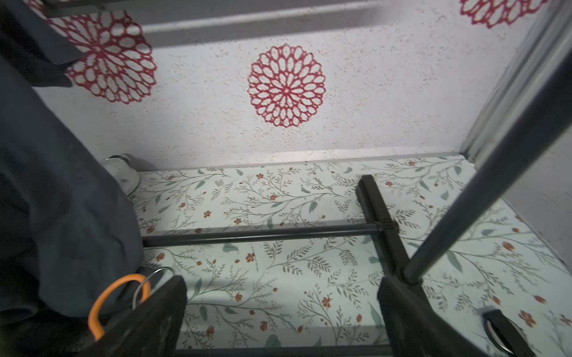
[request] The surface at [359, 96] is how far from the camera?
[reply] Maybe 45.3 cm.
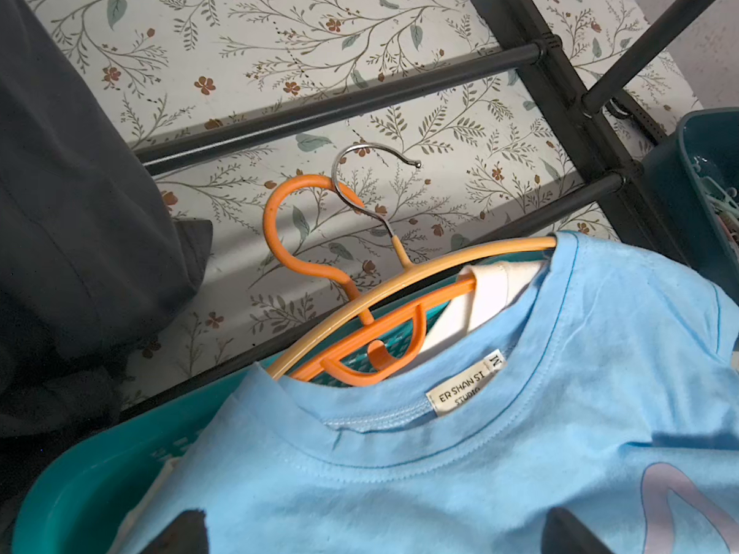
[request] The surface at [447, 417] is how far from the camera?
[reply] Maybe 20.6 cm.
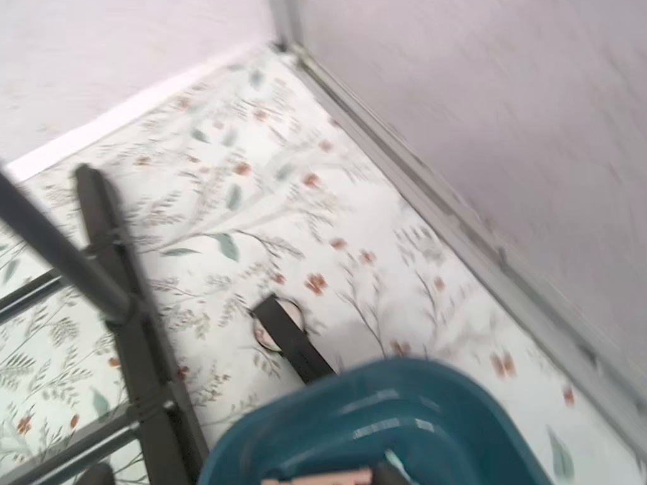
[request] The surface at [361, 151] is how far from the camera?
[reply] Maybe 41.6 cm.
